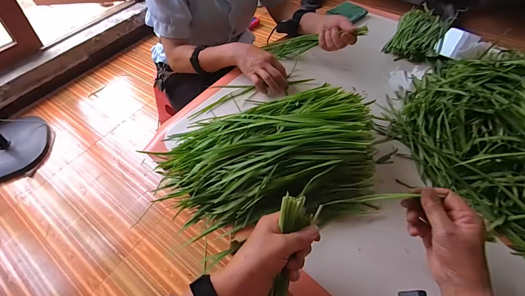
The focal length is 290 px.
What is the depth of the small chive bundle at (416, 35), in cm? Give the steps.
Edges: (424, 7), (399, 59)
Physical size ≈ 15.1 cm
Apparent size = √((424 - 399)² + (59 - 7)²) = 58 px
Depth = focal length × physical size / apparent size = 290 × 15.1 / 58 = 75.5 cm
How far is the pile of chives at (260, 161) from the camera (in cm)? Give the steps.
Edges: (155, 200), (374, 137)
Physical size ≈ 39.1 cm
Apparent size = √((374 - 155)² + (200 - 137)²) = 228 px
Depth = focal length × physical size / apparent size = 290 × 39.1 / 228 = 49.7 cm
